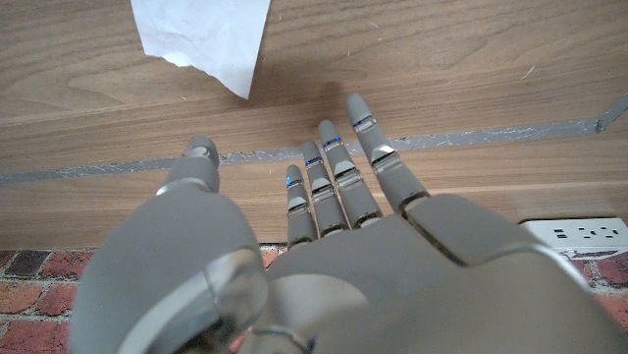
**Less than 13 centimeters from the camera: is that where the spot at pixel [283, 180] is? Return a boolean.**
false

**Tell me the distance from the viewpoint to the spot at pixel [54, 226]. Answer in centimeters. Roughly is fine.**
approximately 41 centimeters

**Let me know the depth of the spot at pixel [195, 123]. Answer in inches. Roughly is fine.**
approximately 8 inches

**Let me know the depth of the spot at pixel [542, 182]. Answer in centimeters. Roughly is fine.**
approximately 28 centimeters

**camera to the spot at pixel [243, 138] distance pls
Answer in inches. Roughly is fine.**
approximately 9 inches

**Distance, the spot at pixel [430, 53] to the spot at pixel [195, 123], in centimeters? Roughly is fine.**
approximately 20 centimeters

